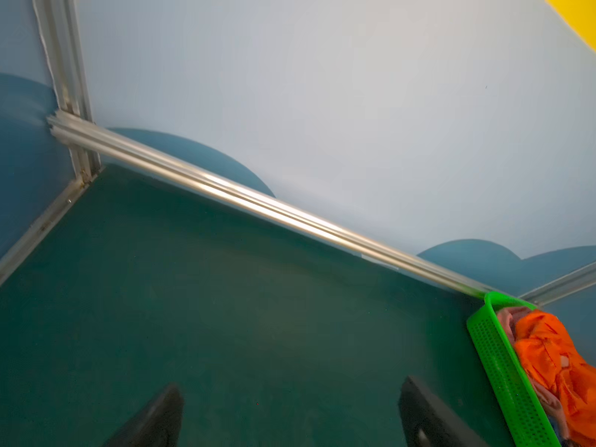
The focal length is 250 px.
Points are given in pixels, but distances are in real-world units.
Any idea how far the spot at (251,31) is from the spot at (175,418)? -> 41.0 cm
What's the depth to the spot at (149,216)? -> 45.7 cm
i need the depth for the spot at (318,72) -> 38.4 cm
Please estimate how far the spot at (149,216) lies from the spot at (219,45). -> 29.4 cm
need distance the spot at (317,364) to the spot at (392,34) -> 48.5 cm
does the spot at (317,364) sit further than 110 cm away from the lens
Return a boolean. -> false
What depth would a depth sensor at the camera report for the spot at (175,418)? -> 8.1 cm
Would the spot at (392,34) be more than 15 cm from the camera in this shot? Return a boolean. -> true
